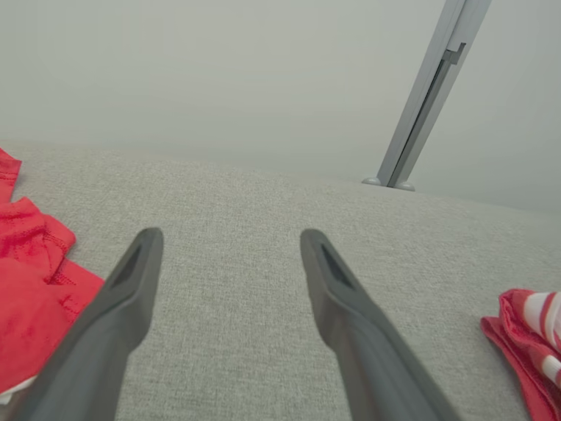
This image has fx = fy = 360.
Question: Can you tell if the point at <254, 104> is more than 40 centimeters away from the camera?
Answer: Yes

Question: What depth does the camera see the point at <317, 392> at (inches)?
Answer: 7.4 inches

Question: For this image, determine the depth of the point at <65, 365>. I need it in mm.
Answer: 61 millimeters

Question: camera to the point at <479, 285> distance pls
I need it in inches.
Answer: 11.3 inches

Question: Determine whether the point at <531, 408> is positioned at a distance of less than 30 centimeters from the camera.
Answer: Yes

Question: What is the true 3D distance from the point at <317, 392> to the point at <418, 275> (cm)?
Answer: 13.6 centimeters

